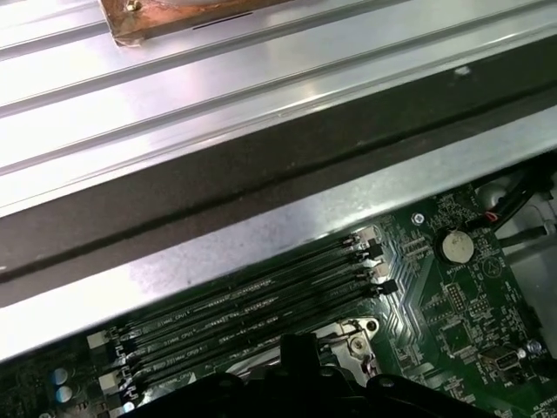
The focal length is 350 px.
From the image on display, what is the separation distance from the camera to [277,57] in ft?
0.81

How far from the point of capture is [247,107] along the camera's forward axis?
23.9 centimetres

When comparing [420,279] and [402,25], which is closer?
[420,279]

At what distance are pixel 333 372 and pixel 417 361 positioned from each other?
0.11 m

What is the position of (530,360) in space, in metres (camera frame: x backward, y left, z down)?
(-0.204, -0.151, 0.088)

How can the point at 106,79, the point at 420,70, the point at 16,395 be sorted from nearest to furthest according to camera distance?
the point at 16,395 < the point at 106,79 < the point at 420,70

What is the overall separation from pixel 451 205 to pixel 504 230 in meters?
0.05

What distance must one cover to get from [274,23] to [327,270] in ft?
0.60

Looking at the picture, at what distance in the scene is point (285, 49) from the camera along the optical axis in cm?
24.9

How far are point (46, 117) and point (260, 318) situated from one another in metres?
0.19

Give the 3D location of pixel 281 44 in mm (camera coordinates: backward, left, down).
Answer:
(-250, -3, -123)

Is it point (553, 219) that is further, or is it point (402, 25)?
point (402, 25)

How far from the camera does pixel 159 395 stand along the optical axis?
0.595 feet

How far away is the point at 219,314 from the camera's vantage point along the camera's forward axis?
0.629 feet

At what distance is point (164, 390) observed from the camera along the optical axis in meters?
0.18

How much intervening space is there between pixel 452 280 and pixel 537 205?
98 mm

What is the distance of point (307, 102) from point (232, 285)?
137 millimetres

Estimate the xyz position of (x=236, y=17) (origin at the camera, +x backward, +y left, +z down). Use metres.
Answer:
(-0.250, 0.030, -0.143)

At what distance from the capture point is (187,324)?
189mm

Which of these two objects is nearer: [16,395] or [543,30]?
[16,395]

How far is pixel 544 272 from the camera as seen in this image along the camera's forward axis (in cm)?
23.0

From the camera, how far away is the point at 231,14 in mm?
248

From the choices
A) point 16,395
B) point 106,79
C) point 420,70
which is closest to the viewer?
point 16,395
